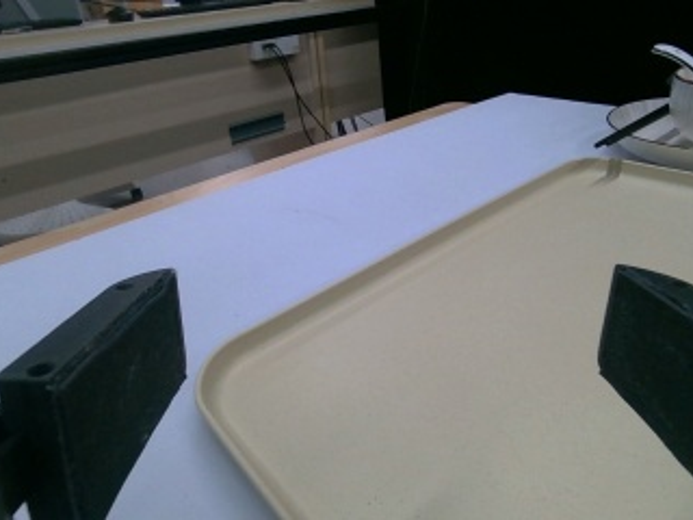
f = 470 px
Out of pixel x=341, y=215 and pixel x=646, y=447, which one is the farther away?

Pixel x=341, y=215.

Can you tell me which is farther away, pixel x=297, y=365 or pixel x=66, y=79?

Pixel x=66, y=79.

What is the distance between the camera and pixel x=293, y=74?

1519 millimeters.

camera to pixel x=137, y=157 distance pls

1356 millimeters.

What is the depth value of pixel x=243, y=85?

1444 millimeters.

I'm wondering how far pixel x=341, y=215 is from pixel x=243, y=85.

1222 millimeters.

